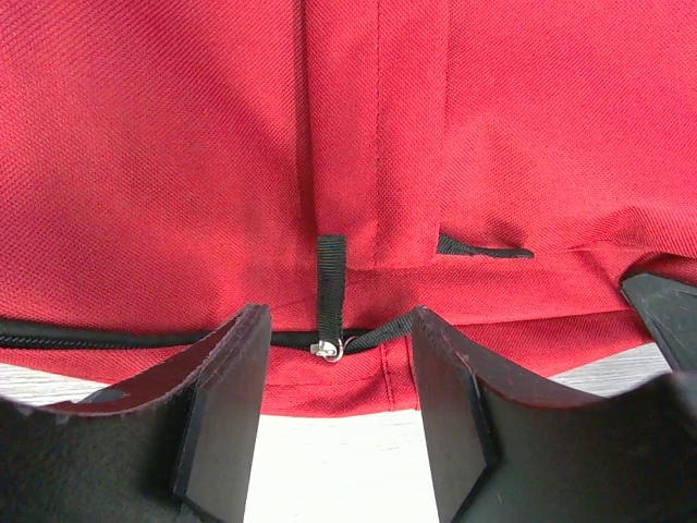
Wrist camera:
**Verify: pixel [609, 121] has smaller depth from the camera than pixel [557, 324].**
Yes

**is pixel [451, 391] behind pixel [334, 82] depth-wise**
No

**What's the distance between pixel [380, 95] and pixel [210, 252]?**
8.4 cm or so.

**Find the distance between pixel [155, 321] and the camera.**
Around 16.0 cm.

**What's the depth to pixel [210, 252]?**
It's 16.1 cm away.

